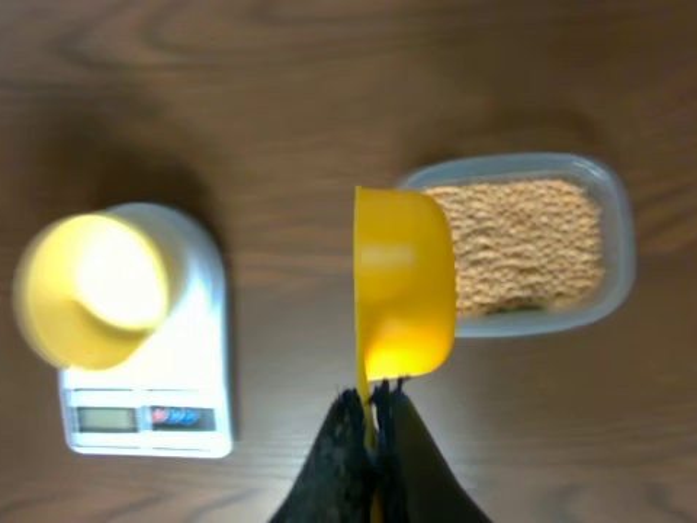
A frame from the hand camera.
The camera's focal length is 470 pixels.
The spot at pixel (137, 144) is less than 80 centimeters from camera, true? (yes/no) yes
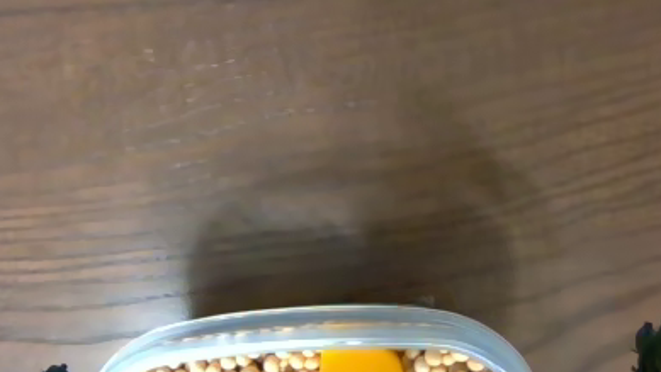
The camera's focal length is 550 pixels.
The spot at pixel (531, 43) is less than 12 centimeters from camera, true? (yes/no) no
